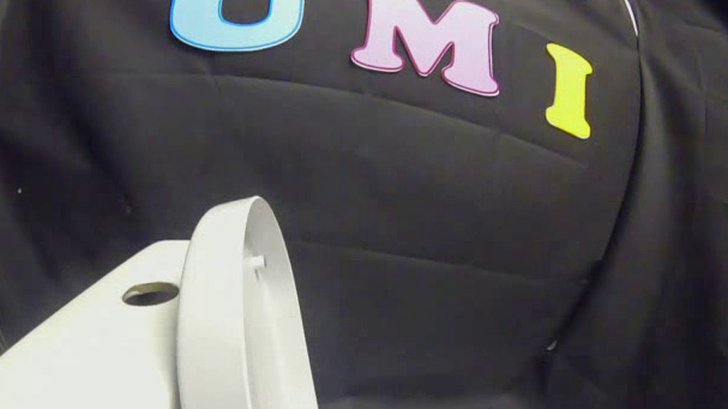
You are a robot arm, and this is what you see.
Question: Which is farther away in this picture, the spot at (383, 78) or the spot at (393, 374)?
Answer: the spot at (393, 374)

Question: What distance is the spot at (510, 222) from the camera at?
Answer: around 97 centimeters

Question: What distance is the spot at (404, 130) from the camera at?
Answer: around 87 centimeters

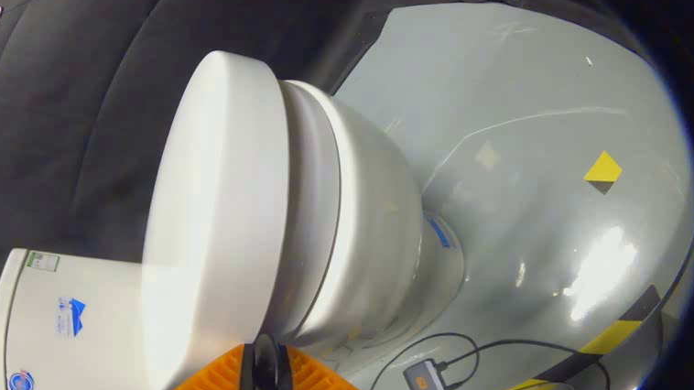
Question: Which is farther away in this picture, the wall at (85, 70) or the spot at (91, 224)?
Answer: the spot at (91, 224)

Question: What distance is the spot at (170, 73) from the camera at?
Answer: around 60 centimeters

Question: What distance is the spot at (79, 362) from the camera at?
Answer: around 23 centimeters

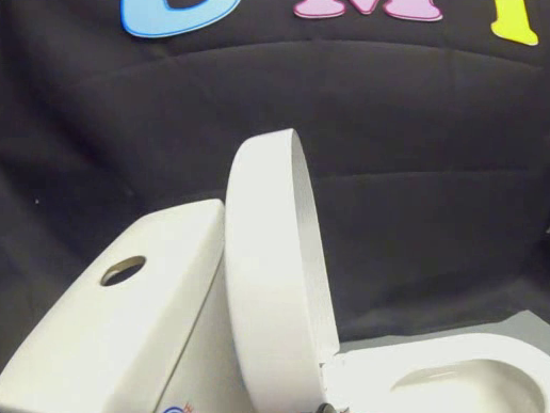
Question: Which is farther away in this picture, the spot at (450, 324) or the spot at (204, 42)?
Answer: the spot at (450, 324)

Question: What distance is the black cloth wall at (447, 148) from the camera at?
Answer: around 81 centimeters

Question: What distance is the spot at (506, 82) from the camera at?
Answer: around 74 centimeters

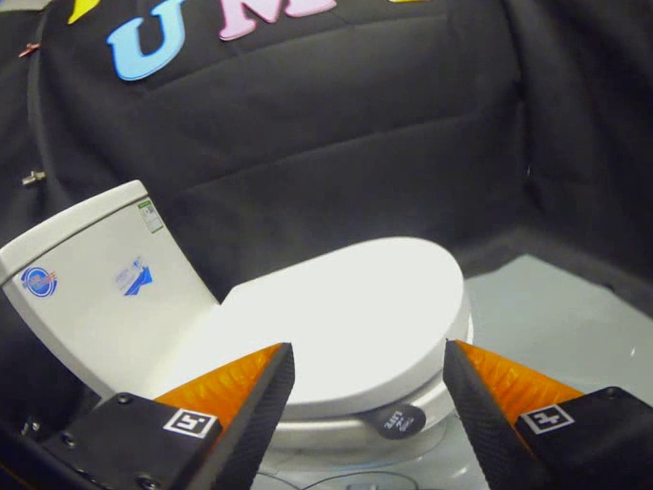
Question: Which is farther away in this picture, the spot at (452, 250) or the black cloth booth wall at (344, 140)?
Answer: the spot at (452, 250)

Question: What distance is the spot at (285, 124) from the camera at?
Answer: around 82 centimeters

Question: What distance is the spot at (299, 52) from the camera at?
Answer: around 71 centimeters

